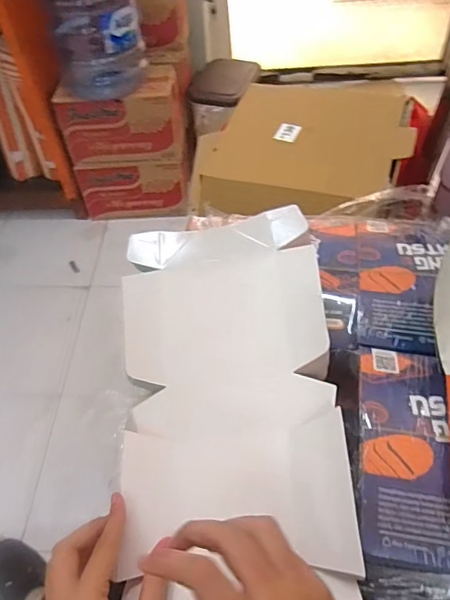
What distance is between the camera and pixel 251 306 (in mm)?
422

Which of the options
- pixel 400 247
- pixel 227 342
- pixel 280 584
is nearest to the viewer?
pixel 280 584

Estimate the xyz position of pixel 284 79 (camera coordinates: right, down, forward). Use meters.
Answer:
(0.297, -1.122, 2.469)

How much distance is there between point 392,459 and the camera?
0.345 m

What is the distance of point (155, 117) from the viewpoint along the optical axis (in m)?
1.514

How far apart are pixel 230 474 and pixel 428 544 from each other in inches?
5.49

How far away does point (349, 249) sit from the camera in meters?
0.475

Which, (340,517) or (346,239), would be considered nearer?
(340,517)

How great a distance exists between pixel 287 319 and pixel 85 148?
1.451m

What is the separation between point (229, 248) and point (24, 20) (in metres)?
1.329

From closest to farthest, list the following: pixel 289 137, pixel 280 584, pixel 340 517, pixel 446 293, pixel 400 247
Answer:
pixel 280 584 → pixel 340 517 → pixel 446 293 → pixel 400 247 → pixel 289 137

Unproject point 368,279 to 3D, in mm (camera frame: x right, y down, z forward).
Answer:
(131, -18, 447)

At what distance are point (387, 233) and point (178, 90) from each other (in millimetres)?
1373

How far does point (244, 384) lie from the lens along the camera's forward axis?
0.401 meters

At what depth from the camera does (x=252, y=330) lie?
1.363 feet

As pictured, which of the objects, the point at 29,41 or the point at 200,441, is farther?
the point at 29,41

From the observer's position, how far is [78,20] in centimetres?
137.0

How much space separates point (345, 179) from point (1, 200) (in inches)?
64.78

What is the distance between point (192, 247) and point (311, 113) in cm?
46.3

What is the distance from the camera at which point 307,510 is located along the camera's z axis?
330 mm

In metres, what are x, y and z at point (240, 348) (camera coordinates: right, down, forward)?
(0.013, 0.042, 0.414)

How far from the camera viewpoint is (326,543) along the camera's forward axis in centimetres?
31.1

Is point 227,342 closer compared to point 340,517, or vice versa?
point 340,517
